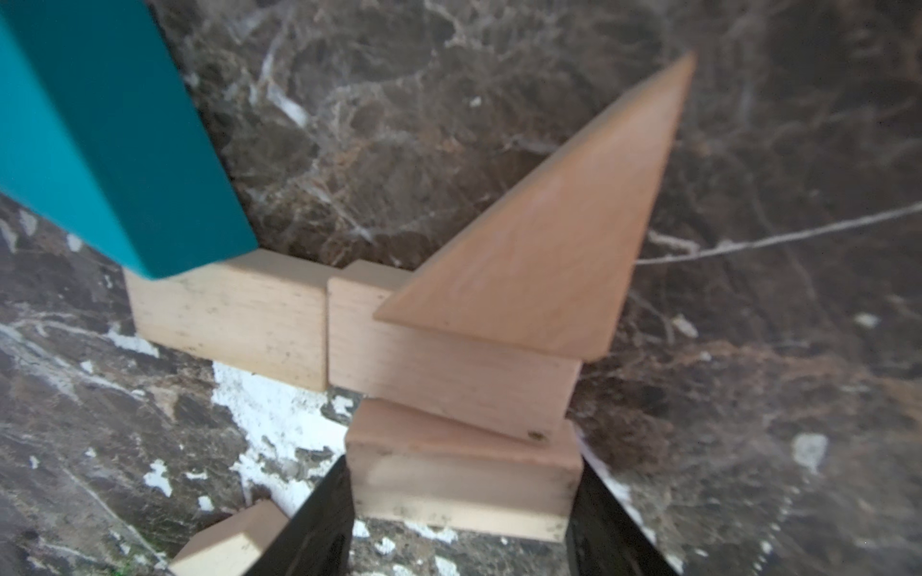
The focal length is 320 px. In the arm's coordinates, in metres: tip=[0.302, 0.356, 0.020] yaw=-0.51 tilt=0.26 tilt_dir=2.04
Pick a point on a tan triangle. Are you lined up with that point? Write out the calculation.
Tan triangle: at (538, 240)
Spot straight below the gripper: (459, 473)
Gap right in the picture ≈ 0.016 m
Gap up in the picture ≈ 0.070 m
Picture right, in the arm's axes = (cos(yaw), sin(yaw)) = (cos(-0.51), sin(-0.51)) = (0.873, -0.488)
Picture up, in the arm's axes = (-sin(yaw), cos(yaw)) = (0.488, 0.873)
Move = gap right × picture right + gap up × picture up = 0.016 × (0.873, -0.488) + 0.070 × (0.488, 0.873) = (0.048, 0.053) m
New position = tip + move = (0.302, 0.356) + (0.048, 0.053) = (0.350, 0.409) m
Length of the move = √(0.048² + 0.053²) = 0.072 m
Lined up (within 0.02 m)? 0.072 ≥ 0.02, so no
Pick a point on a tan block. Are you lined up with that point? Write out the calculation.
Tan block: at (464, 493)
Spot straight below the gripper: (459, 473)
Gap right in the picture ≈ 0.004 m
Gap up in the picture ≈ 0.006 m (measured in the arm's xy plane; from this camera angle, the point appears below the landing spot)
Picture right, in the arm's axes = (cos(yaw), sin(yaw)) = (cos(-0.51), sin(-0.51)) = (0.873, -0.488)
Picture up, in the arm's axes = (-sin(yaw), cos(yaw)) = (0.488, 0.873)
Move = gap right × picture right + gap up × picture up = 0.004 × (0.873, -0.488) + 0.006 × (0.488, 0.873) = (0.006, 0.003) m
New position = tip + move = (0.302, 0.356) + (0.006, 0.003) = (0.308, 0.359) m
Length of the move = √(0.006² + 0.003²) = 0.007 m
Lined up (within 0.02 m)? 0.007 < 0.02, so yes
